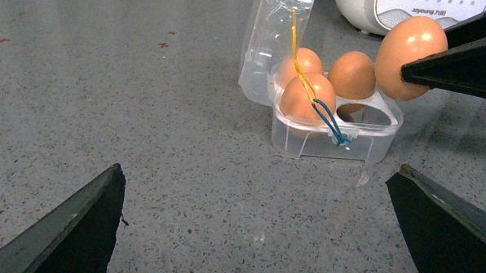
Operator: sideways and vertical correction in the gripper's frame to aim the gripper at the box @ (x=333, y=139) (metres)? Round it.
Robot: Right by 0.07 m, down by 0.07 m
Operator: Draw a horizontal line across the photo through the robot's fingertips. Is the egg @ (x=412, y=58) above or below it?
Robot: Above
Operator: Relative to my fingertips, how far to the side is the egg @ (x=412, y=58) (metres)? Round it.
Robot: Right by 0.11 m
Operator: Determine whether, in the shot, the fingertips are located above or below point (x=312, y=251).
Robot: Above
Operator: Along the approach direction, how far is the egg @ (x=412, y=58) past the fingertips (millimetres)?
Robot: 120 mm
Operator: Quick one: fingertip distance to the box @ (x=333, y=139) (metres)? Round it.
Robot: 0.15 m
